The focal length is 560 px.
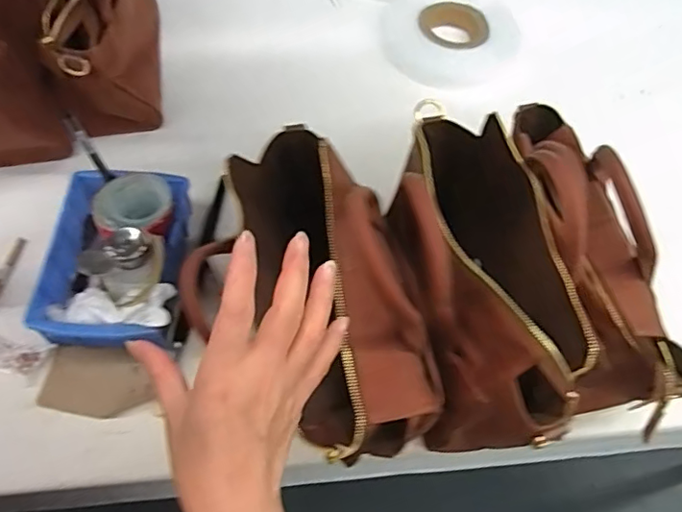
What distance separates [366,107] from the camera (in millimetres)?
808

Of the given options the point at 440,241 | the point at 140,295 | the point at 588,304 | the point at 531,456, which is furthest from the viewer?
the point at 531,456

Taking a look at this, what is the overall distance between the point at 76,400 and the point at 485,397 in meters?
0.40

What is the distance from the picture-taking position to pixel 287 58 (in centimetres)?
84.5

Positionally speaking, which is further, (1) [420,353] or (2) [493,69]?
(2) [493,69]

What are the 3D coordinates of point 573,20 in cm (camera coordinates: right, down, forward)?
(36.4, -36.9, 90.7)

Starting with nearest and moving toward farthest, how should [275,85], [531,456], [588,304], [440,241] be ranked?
[440,241]
[588,304]
[531,456]
[275,85]

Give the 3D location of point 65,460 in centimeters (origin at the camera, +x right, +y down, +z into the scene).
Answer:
(-26.2, 19.4, 51.4)

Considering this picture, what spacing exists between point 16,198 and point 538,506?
1.33 m

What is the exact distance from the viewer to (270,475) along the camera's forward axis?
309mm

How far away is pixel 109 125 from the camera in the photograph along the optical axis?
70.8 centimetres

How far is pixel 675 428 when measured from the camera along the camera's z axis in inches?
23.18

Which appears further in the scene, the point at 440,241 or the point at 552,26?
the point at 552,26

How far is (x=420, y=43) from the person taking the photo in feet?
2.79

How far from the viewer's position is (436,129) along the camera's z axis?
55.3 centimetres

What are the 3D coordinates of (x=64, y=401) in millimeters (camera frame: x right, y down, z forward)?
(-278, 146, 546)

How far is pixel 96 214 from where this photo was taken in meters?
0.60

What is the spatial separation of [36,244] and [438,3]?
0.67 metres

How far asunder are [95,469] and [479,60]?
726 mm

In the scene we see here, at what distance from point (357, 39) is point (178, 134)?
0.32m

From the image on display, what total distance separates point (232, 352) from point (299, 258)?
2.66 inches

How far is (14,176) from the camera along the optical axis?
0.70 m

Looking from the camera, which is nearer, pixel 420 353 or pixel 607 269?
pixel 420 353
